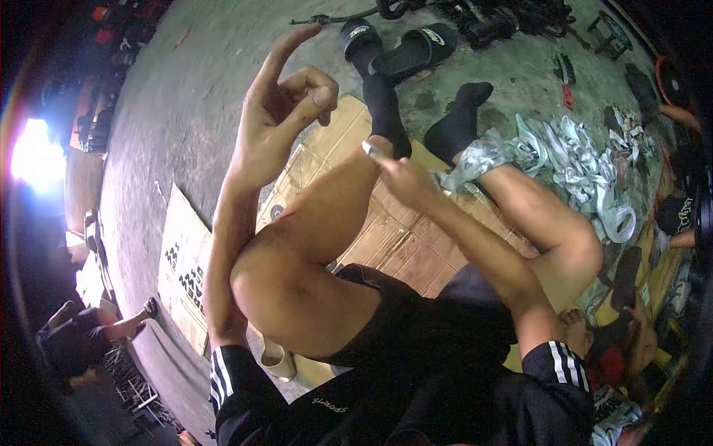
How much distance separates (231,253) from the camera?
23.9 centimetres

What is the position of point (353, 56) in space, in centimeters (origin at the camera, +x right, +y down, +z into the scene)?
(-3.0, -52.6, 57.1)

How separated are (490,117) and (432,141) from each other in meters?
0.19

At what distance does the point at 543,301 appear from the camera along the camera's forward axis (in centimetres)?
26.0

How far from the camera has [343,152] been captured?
23.30 inches

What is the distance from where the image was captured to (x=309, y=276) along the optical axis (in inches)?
10.94

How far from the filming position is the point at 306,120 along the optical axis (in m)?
0.17

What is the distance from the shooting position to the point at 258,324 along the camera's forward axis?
240 millimetres

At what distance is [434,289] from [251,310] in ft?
1.53

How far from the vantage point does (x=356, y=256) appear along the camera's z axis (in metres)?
0.62

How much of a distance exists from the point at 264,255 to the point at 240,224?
46 millimetres

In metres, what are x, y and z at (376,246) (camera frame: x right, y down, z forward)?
(0.037, 0.055, 0.603)

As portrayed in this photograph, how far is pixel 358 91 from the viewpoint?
580 mm

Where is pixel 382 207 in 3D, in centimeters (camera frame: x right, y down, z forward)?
(5.0, -4.8, 59.8)

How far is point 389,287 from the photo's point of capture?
42.0 centimetres

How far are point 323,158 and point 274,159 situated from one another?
44.2cm
